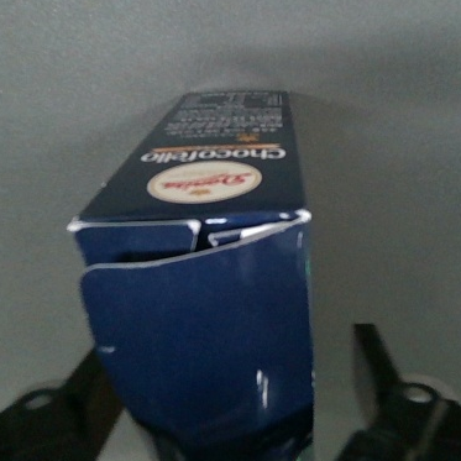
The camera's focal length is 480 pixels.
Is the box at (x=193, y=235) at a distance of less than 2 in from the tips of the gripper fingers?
No
